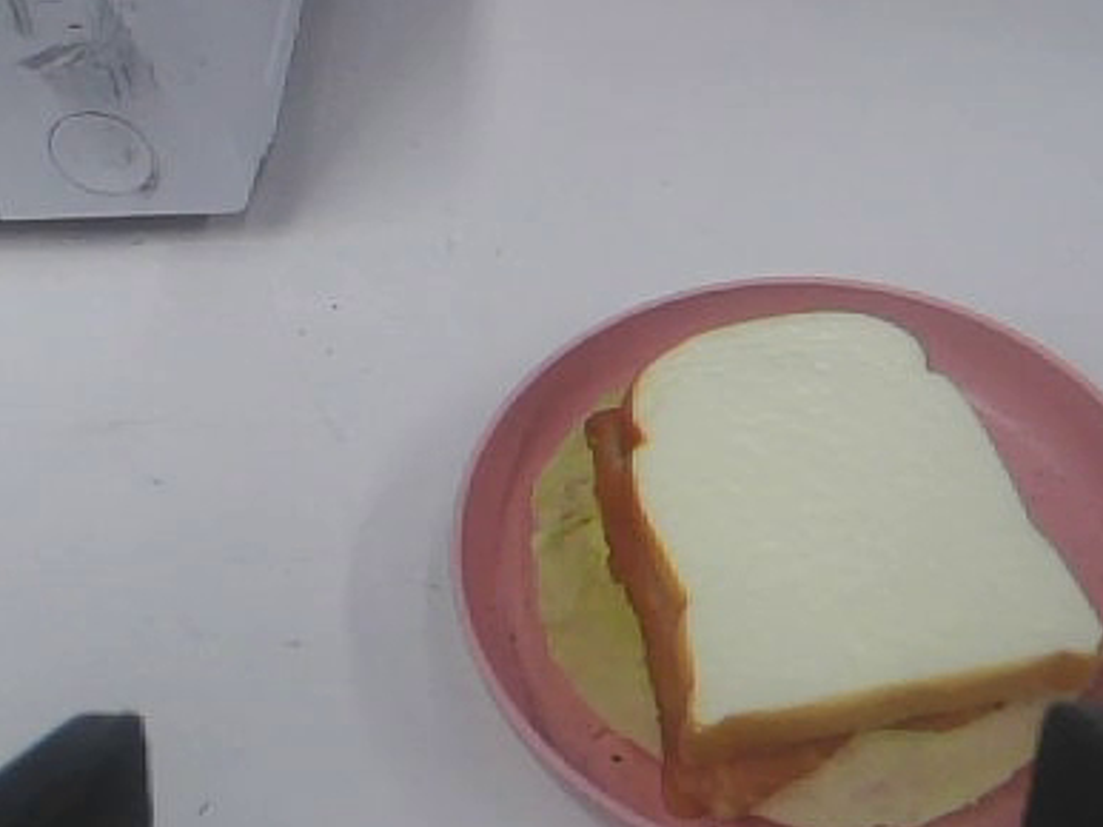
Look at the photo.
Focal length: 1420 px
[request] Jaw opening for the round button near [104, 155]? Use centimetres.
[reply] 3.6 centimetres
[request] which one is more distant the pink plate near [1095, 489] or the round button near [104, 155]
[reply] The round button
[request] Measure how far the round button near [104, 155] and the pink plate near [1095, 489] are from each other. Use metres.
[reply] 0.351 metres
